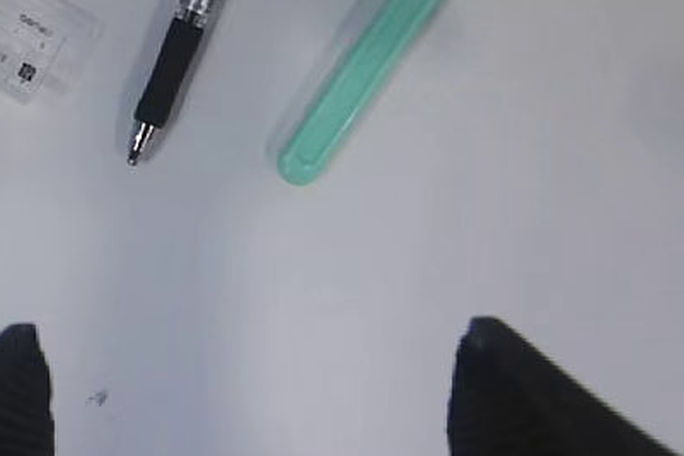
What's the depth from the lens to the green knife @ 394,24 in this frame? 0.287 metres
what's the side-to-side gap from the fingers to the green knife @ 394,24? 0.055 metres to the right
